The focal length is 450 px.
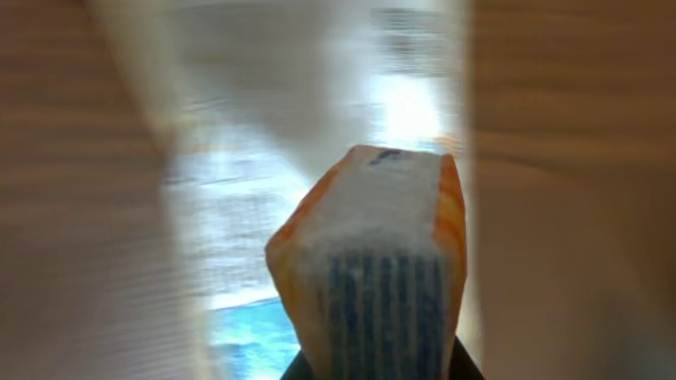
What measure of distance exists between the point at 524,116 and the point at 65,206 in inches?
8.80

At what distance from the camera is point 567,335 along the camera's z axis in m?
0.28

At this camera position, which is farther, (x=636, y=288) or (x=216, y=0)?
(x=636, y=288)

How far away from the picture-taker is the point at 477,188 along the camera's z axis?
0.24 metres

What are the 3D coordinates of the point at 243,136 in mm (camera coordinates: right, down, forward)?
(-34, -20, 166)

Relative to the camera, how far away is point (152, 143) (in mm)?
190

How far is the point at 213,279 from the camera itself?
175mm

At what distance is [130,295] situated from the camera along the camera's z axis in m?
0.20

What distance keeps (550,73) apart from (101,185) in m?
0.23

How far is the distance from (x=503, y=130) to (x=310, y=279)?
0.21m

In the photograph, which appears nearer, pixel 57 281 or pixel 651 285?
pixel 57 281

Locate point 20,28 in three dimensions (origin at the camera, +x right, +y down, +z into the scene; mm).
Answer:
(-115, -59, 171)

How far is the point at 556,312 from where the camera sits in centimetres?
27.4

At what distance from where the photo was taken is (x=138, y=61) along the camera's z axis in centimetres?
18.4

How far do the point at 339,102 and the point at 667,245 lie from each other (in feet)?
0.88

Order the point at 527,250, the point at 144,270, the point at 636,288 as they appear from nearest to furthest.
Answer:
1. the point at 144,270
2. the point at 527,250
3. the point at 636,288

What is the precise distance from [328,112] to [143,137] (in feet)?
0.26

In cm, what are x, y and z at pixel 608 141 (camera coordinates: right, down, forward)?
(16.7, -3.0, 26.3)

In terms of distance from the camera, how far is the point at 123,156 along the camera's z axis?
188 millimetres

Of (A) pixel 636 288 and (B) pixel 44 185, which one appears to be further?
(A) pixel 636 288

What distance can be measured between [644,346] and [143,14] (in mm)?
369

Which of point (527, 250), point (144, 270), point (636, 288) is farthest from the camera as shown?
point (636, 288)

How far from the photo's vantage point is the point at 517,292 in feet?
0.86
